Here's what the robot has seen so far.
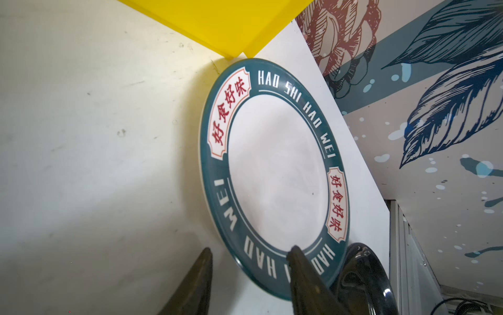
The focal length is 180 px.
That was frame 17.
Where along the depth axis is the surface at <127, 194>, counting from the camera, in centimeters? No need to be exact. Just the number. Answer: 8
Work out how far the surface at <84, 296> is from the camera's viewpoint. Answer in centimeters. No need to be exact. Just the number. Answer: 7
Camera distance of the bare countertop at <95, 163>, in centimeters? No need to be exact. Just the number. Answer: 8
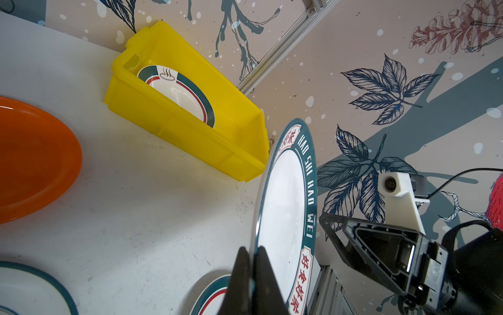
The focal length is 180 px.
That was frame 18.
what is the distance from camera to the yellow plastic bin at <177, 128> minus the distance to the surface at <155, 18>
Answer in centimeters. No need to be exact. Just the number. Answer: -6
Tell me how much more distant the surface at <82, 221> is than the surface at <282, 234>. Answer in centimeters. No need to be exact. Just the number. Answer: 7
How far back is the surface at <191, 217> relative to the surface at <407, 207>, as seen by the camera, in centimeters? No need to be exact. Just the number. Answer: 11
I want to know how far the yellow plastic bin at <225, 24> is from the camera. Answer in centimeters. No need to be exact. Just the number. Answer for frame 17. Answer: 13
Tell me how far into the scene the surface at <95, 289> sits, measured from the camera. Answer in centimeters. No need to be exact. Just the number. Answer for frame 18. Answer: 21
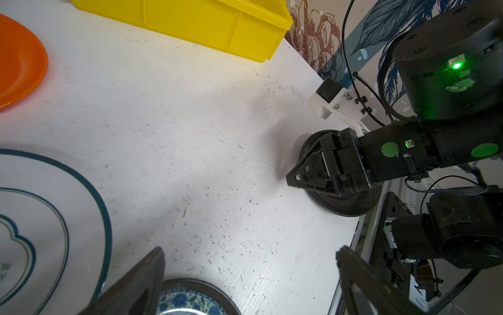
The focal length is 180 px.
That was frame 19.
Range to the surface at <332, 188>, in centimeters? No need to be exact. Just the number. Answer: 21
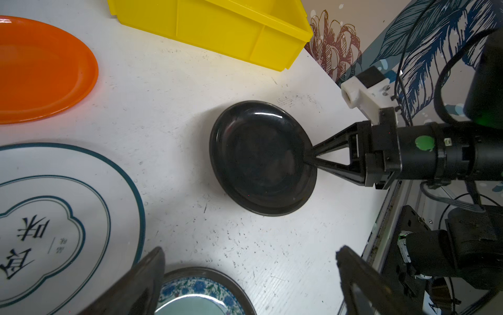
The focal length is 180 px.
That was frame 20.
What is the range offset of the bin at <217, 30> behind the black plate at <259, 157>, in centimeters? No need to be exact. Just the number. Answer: 6
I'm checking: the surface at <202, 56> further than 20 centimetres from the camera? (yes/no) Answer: yes
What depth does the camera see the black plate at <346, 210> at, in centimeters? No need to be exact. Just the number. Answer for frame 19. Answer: 30
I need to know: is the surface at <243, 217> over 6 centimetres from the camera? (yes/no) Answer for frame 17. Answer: yes
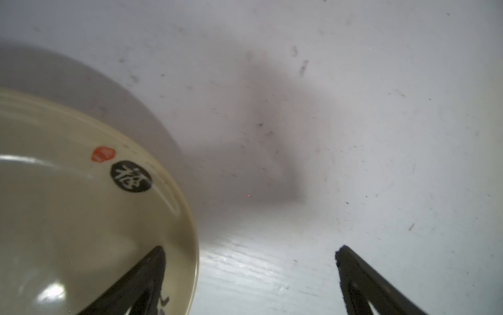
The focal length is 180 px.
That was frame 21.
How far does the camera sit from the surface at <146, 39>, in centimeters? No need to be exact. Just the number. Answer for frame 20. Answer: 31
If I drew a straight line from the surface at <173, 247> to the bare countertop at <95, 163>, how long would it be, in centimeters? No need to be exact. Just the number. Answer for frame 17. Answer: 5
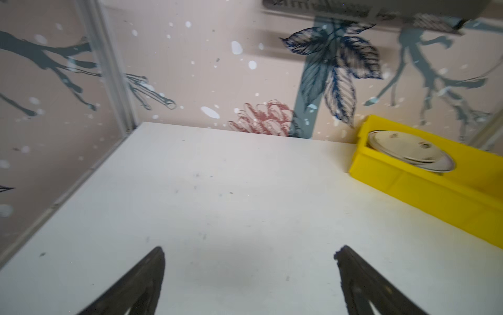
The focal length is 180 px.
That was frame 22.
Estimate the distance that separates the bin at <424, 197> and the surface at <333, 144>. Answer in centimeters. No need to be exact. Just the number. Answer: 27
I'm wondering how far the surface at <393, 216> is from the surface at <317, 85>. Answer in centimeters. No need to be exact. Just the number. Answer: 39
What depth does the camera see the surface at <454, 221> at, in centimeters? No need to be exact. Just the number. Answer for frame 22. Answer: 40
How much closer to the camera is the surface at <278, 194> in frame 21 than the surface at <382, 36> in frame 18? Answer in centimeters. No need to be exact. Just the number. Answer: 39
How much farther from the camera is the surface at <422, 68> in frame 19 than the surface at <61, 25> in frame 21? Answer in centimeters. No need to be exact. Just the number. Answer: 5
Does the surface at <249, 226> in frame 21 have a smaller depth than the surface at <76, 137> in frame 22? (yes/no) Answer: yes
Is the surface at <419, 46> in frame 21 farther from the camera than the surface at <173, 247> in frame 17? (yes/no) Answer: yes
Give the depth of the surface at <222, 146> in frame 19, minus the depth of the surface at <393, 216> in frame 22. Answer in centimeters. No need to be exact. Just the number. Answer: -14
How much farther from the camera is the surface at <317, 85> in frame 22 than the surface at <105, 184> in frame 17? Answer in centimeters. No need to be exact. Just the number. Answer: 47
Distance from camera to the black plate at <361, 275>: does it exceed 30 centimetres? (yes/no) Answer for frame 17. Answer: no
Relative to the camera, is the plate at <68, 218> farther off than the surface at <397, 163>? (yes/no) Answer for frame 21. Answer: no
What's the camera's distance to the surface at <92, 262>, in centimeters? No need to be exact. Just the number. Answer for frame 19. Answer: 15
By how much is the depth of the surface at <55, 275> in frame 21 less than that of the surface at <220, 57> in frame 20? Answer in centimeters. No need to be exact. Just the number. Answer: 28
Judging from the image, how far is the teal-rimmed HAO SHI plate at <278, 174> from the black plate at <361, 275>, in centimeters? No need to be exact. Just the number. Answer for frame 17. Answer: 14
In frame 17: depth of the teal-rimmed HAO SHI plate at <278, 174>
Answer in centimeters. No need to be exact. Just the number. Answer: 16
